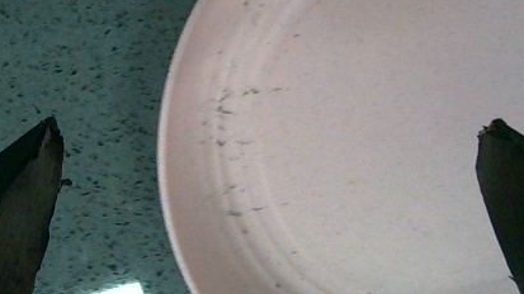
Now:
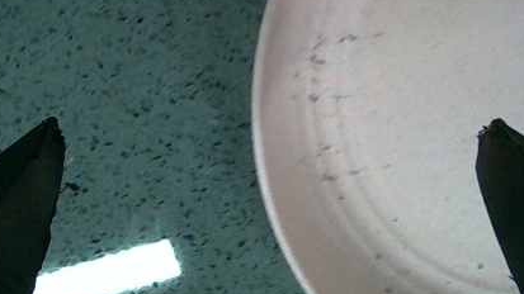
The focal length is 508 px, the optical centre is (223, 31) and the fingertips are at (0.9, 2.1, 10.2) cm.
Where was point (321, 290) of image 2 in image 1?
out of view
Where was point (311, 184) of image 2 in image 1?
[217, 219]
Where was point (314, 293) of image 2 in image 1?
out of view
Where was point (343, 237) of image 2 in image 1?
[245, 267]
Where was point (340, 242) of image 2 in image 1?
[242, 272]
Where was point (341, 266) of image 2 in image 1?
out of view
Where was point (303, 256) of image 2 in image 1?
[204, 284]
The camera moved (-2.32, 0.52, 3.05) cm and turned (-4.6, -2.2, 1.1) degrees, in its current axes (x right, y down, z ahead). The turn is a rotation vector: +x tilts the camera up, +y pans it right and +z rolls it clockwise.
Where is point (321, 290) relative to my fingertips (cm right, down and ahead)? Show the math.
Match in image 1: out of view, so can't triangulate
Estimated depth: about 15.5 cm
Right of the camera = (x - centre x) * depth / focal length = (321 - 223) * 15.5 / 508 = 3.0 cm
Down from the camera = (y - centre y) * depth / focal length = (290 - 31) * 15.5 / 508 = 7.9 cm
From the fingertips = (right, down, depth) - fingertips = (3.0, 7.9, 15.5) - (0.9, 2.1, 10.2) = (2.1, 5.8, 5.3) cm
Is that point where the fingertips would close? no
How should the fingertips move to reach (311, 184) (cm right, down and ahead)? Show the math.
Match in image 1: (217, 219)
Lens distortion: small
With the camera's turn undone = (217, 219) rotated by (4.6, 2.2, -1.1) degrees = (240, 174)
Parallax in x = 240 - 311 = -71 px
Pixels from centre = 240 - 223 = 17 px
Depth = (focal length * move right - pixels from centre * move ahead) / parallax = (508 * (-2.32) - 17 * 3.05) / (-71) = (-1178.56 - 51.85) / (-71) = -1230.41 / (-71) = 17.3 cm
Right of the camera = (x - centre x) * depth / focal length = (311 - 223) * 17.3 / 508 = 3.0 cm
Down from the camera = (y - centre y) * depth / focal length = (184 - 31) * 17.3 / 508 = 5.2 cm
From the fingertips = (right, down, depth) - fingertips = (3.0, 5.2, 17.3) - (0.9, 2.1, 10.2) = (2.1, 3.1, 7.1) cm
Is that point where the fingertips would close? no
